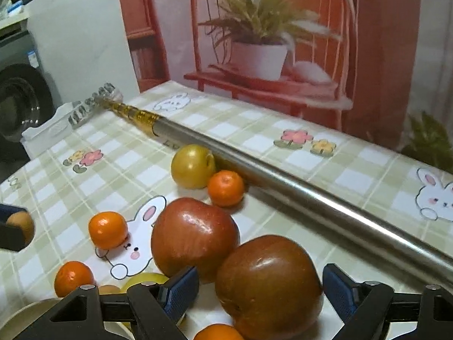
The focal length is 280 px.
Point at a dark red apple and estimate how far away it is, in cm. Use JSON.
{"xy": [270, 288], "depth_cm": 14.6}
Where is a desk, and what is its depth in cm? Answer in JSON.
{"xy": [386, 181], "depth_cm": 28.7}
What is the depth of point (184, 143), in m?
0.334
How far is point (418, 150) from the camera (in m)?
0.484
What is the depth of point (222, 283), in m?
0.158
